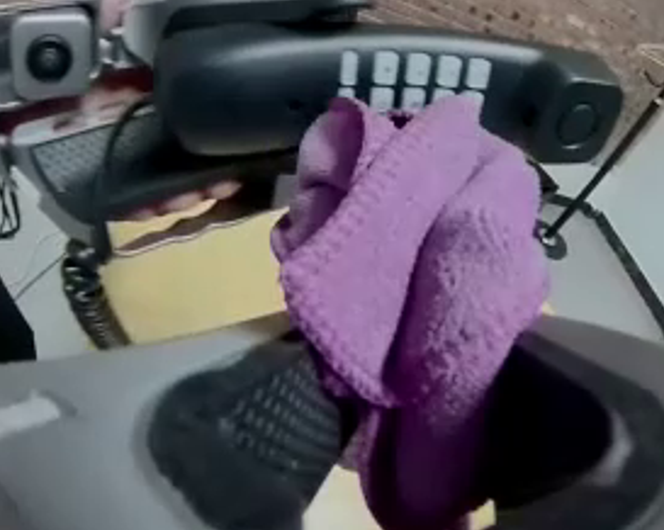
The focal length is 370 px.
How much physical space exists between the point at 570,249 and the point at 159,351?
232.4cm

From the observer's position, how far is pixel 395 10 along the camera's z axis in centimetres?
130.6

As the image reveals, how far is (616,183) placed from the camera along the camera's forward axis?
6.575 feet

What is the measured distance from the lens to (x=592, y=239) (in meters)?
2.051

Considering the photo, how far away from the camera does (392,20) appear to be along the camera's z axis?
1.342m

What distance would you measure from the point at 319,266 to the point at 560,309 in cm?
190.2

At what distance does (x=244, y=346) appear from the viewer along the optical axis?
0.085 meters

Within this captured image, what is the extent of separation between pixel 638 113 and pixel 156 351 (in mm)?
2557

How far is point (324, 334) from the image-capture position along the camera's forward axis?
8.2 cm

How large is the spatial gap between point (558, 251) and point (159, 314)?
6.637 ft

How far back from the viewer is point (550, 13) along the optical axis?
1.205 m

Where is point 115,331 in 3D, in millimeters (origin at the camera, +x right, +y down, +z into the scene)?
(-211, 75, 369)

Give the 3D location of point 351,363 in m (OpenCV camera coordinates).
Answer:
(0.004, 0.021, 0.084)

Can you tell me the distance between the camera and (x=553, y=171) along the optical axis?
1988 mm

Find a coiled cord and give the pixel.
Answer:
(81, 300)
